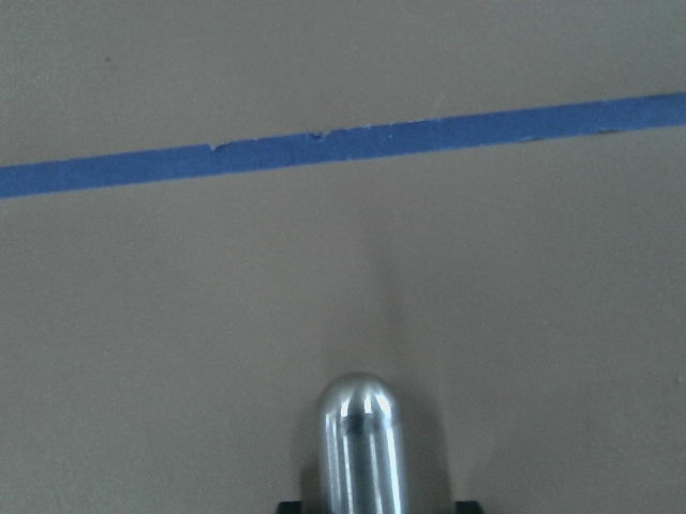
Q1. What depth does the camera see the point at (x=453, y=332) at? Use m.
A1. 0.155 m

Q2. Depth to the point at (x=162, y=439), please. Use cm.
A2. 15.8 cm

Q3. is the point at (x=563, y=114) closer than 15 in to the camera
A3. yes

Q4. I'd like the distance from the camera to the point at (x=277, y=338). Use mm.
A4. 156 mm

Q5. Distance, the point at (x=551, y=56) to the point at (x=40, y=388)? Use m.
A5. 0.190 m

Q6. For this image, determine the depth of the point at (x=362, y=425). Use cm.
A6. 14.9 cm

